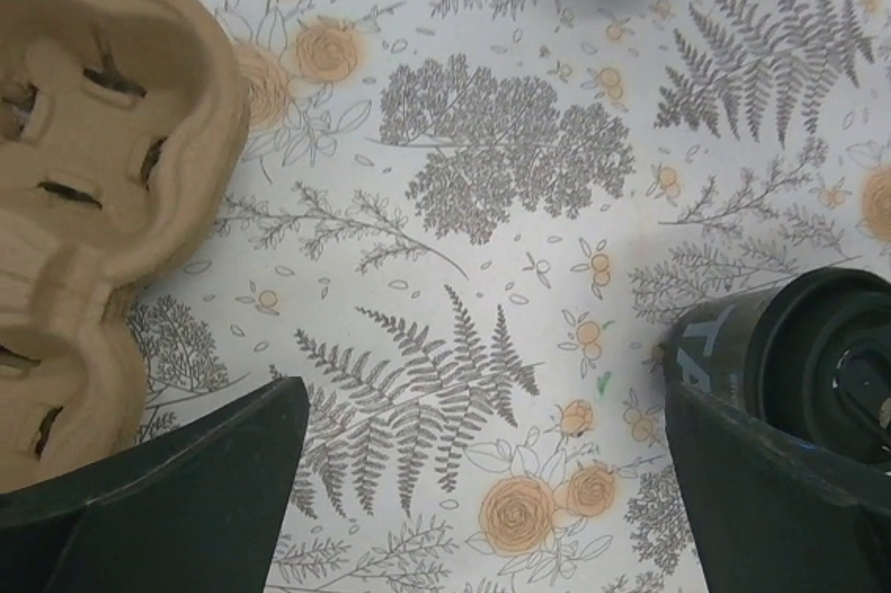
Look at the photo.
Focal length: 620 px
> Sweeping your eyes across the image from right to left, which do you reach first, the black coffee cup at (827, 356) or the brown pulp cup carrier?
the black coffee cup
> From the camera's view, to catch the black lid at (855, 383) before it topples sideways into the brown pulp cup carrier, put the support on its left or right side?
left
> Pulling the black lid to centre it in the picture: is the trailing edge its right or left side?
right
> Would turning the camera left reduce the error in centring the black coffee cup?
no
